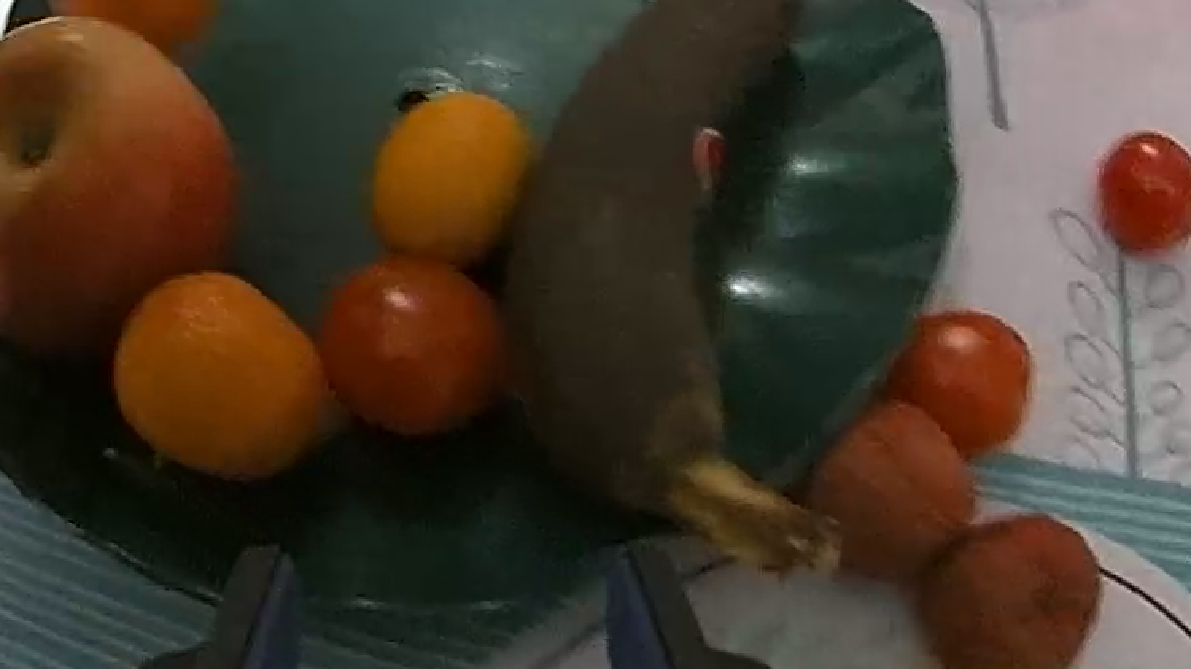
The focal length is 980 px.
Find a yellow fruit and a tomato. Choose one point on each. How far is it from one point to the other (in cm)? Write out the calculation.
Yellow fruit: at (450, 175), depth ~ 18.4 cm
Tomato: at (414, 342), depth ~ 17.1 cm
Gap in the image plane ~ 3.2 cm
Depth gap = 18.4 - 17.1 = 1.3 cm
Straight-line distance = sqrt(gap in the image plane**2 + depth gap**2) = sqrt(3.2**2 + 1.3**2) = 3.5 cm
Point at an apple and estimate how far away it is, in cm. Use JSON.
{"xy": [80, 183], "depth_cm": 16.8}
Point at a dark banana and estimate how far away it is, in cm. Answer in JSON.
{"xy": [641, 247], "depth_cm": 16.5}
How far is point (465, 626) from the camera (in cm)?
17.4
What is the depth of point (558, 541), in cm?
15.7
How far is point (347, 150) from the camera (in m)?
0.228
